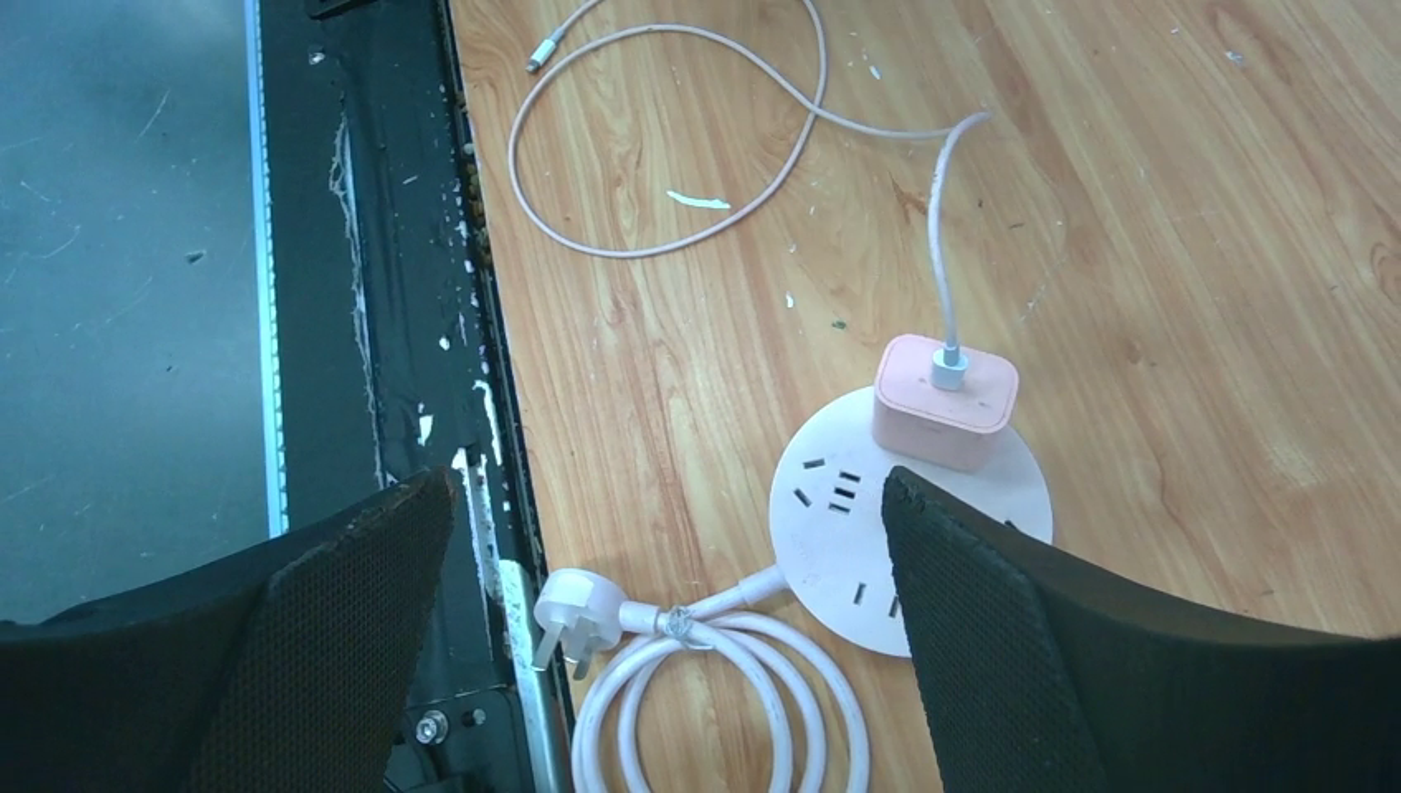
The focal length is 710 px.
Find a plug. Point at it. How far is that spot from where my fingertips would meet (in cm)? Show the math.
Where the fingertips would meet: at (665, 486), depth: about 14.9 cm
Plug: at (940, 413), depth: about 22.3 cm
Ahead = object depth - fingertip depth = 22.3 - 14.9 = 7.4 cm
Right of the fingertips: about 8.3 cm
Down from the fingertips: about -1.3 cm
Total distance = sqrt(ahead^2 + right^2 + down^2) = sqrt(7.4^2 + 8.3^2 + (-1.3)^2) = 11.2 cm
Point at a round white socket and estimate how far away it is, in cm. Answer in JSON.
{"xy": [833, 463], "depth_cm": 27.0}
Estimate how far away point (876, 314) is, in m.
0.313
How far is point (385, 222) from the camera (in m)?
0.390
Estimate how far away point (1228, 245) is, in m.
0.286
